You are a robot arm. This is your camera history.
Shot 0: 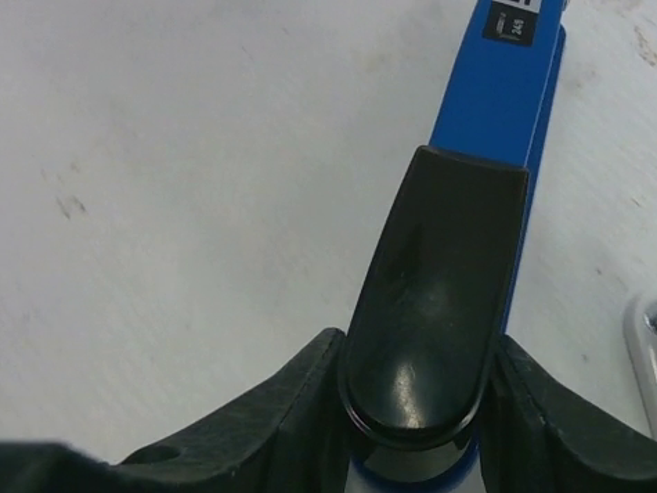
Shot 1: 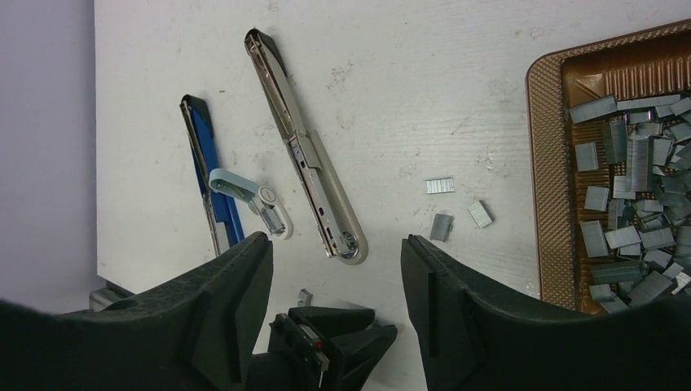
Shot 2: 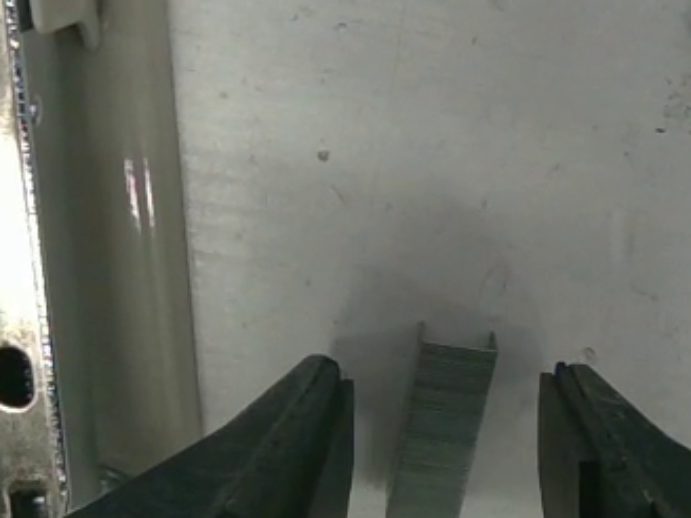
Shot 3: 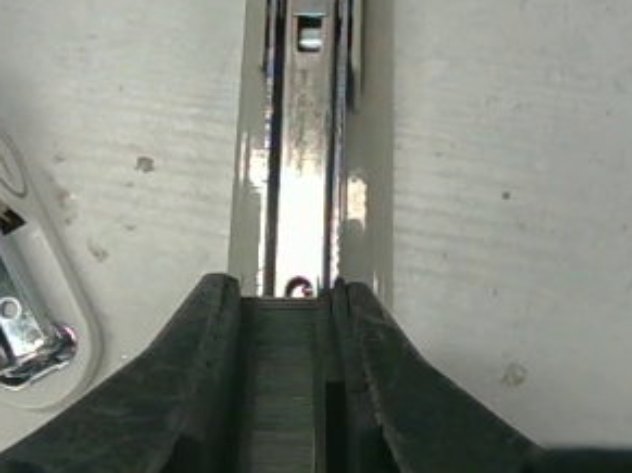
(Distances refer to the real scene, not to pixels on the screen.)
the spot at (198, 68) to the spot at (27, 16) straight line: 4 cm.
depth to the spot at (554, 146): 21 cm.
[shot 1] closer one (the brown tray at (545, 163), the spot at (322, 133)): The brown tray at (545, 163).
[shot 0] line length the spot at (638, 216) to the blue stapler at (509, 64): 7 cm.
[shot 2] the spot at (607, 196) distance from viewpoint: 14 cm.
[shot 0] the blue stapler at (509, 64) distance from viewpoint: 14 cm.
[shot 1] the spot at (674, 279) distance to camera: 22 cm.
